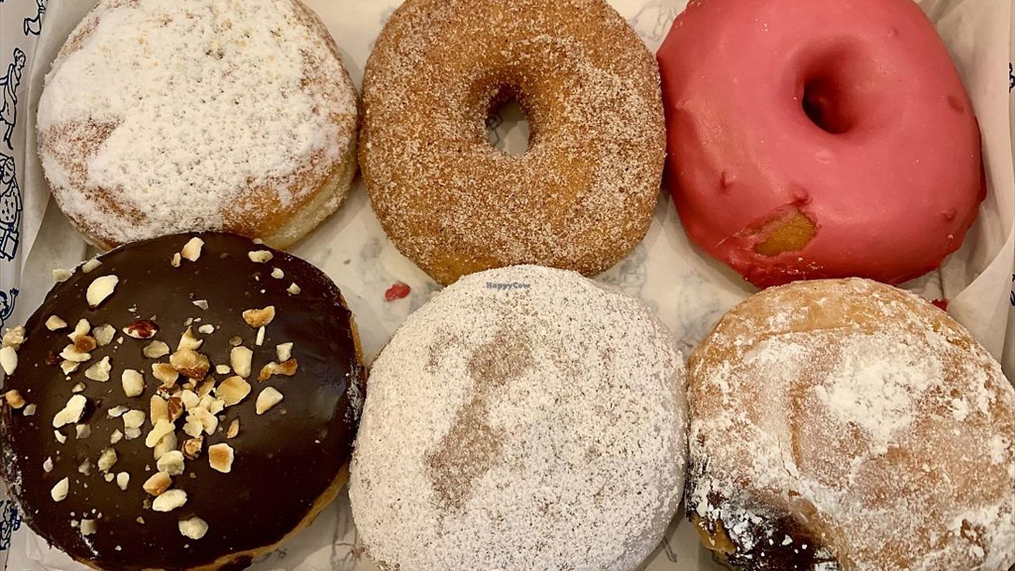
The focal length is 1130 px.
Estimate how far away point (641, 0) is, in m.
0.38
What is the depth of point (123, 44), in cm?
32.0
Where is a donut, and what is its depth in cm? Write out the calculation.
Position in the image: (520, 431)
Opposite edges: (352, 498), (681, 364)
Size in the image = sqrt((681 - 352)^2 + (498 - 364)^2) = 355 px
Actual size ≈ 9.3 cm
Depth = focal length * actual size / size in the image = 1130 * 9.3 / 355 = 29.6 cm
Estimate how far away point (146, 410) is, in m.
0.29
